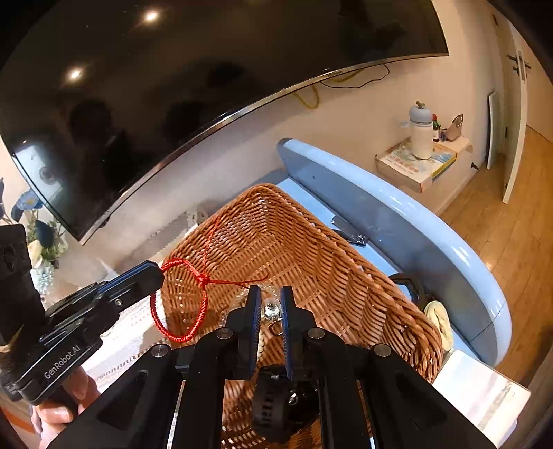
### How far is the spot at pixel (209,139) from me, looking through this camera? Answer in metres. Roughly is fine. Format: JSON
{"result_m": 0.34}

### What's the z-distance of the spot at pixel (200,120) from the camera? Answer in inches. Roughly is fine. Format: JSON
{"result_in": 9}

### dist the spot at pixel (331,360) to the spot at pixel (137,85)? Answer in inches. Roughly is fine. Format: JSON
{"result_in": 12}

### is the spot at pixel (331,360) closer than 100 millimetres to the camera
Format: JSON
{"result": true}

